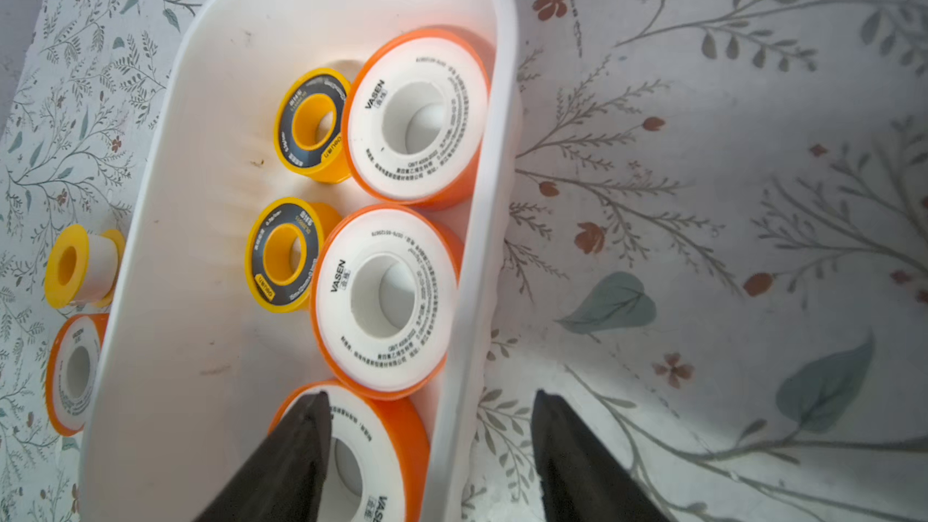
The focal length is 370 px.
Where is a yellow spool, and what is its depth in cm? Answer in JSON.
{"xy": [311, 152], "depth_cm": 19.2}
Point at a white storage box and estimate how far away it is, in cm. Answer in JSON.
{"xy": [202, 364], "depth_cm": 19.4}
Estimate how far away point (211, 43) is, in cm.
17.6
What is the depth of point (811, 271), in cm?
11.6
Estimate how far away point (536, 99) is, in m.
0.163
